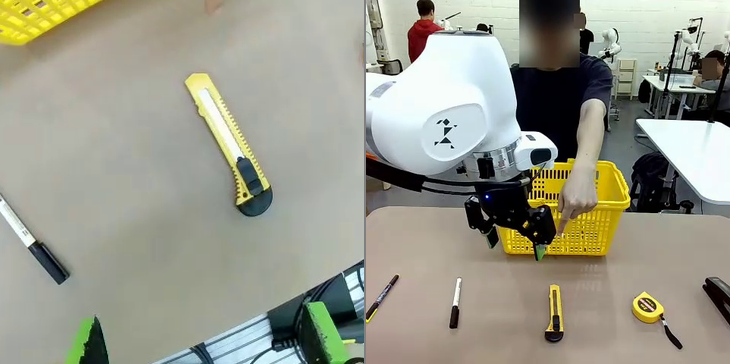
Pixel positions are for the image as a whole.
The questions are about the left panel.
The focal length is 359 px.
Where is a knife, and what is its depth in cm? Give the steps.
Position in the image: (231, 146)
Opposite edges: (202, 73), (261, 214)
Size in the image = sqrt((261 - 202)^2 + (214 - 73)^2) = 153 px
True size ≈ 14.3 cm
Depth = focal length * true size / size in the image = 359 * 14.3 / 153 = 33.6 cm
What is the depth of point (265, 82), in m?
0.323
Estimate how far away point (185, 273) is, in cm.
35.9
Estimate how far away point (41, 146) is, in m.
0.328
